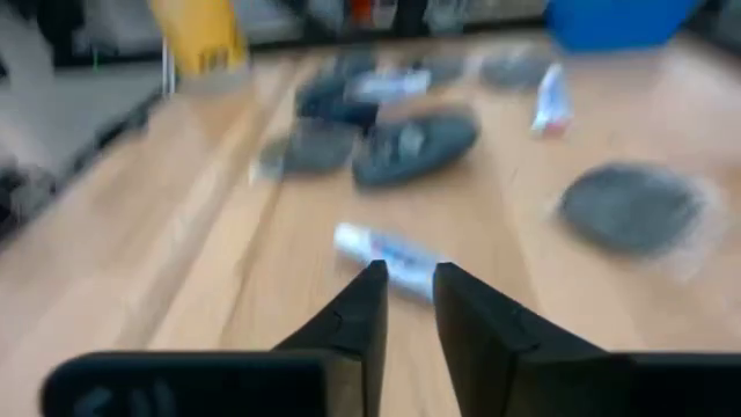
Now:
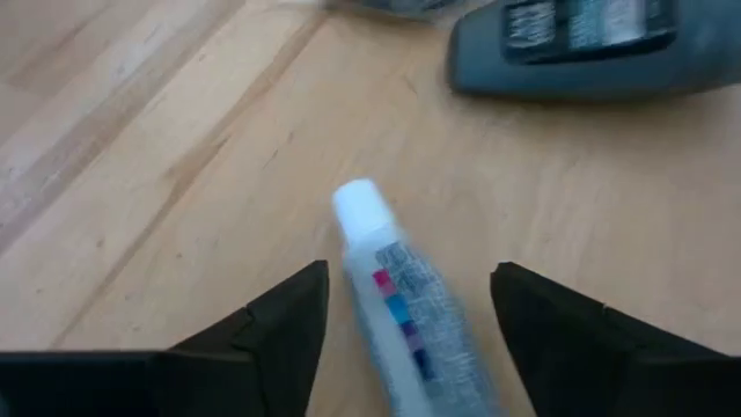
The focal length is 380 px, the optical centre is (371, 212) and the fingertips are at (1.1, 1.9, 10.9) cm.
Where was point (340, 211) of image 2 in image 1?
[341, 245]
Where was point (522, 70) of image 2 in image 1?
[388, 169]
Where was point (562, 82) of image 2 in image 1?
[404, 170]
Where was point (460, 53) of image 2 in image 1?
[360, 172]
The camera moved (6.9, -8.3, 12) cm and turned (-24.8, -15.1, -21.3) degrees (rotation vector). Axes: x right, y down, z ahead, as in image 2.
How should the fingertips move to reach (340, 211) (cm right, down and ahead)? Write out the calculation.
Same point in image 1: (341, 245)
Lens distortion: small
With the camera's turn undone = (341, 245) rotated by (24.8, 15.1, 21.3) degrees = (464, 83)
Disparity in y = 83 - 211 = -128 px
Pixels from centre = 83 - 212 = -129 px
Depth = (focal length * move down - pixels from centre * move ahead) / disparity = (380 * (-8.3) - (-129) * 12) / (-128) = (-3154 - (-1548)) / (-128) = -1606 / (-128) = 12.5 cm
Right of the camera = (x - centre x) * depth / focal length = (340 - 371) * 12.5 / 380 = -1.0 cm
Down from the camera = (y - centre y) * depth / focal length = (211 - 212) * 12.5 / 380 = 0.0 cm
Offset = (right, down, depth) - fingertips = (-1.0, 0.0, 12.5) - (1.1, 1.9, 10.9) = (-2.1, -1.9, 1.6) cm
If I closed now, would that point be between the fingertips? no
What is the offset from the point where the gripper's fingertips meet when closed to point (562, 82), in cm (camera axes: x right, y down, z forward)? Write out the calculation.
Same point in image 1: (404, 170)
Lens distortion: small
With the camera's turn undone = (404, 170) rotated by (24.8, 15.1, 21.3) degrees = (575, 17)
Disparity in y = 17 - 82 = -65 px
Pixels from centre = 17 - 212 = -195 px
Depth = (focal length * move down - pixels from centre * move ahead) / disparity = (380 * (-8.3) - (-195) * 12) / (-65) = (-3154 - (-2340)) / (-65) = -814 / (-65) = 12.5 cm
Right of the camera = (x - centre x) * depth / focal length = (562 - 371) * 12.5 / 380 = 6.3 cm
Down from the camera = (y - centre y) * depth / focal length = (82 - 212) * 12.5 / 380 = -4.3 cm
Offset = (right, down, depth) - fingertips = (6.3, -4.3, 12.5) - (1.1, 1.9, 10.9) = (5.2, -6.2, 1.6) cm
If I closed now, would that point be between the fingertips? no
